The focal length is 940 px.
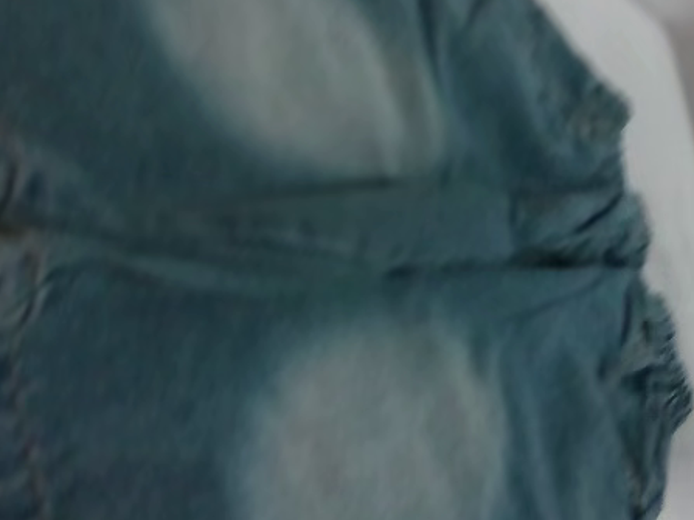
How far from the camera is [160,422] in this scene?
244 millimetres

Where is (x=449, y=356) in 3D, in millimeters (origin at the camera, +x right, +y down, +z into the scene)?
(39, 37, 367)

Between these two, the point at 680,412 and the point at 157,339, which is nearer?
the point at 157,339

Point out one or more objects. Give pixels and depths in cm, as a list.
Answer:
- shorts (291, 261): 26.8 cm
- waist (655, 387): 54.8 cm

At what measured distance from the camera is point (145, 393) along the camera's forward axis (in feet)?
0.795

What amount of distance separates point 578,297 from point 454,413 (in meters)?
0.124

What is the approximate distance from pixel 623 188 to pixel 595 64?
0.152 metres

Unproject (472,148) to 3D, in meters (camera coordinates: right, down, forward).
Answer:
(0.057, -0.051, 0.433)

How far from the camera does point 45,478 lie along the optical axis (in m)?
0.212

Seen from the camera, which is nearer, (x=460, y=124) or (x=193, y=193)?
(x=193, y=193)

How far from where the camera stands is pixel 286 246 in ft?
0.866

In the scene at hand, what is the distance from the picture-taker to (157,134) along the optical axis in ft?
0.890

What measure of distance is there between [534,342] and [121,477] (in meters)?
0.243

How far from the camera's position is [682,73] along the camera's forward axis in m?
0.892

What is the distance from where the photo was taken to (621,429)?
493 mm

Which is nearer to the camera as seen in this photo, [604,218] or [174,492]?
[174,492]

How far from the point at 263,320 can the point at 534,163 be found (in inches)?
8.92

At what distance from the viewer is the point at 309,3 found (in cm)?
35.5
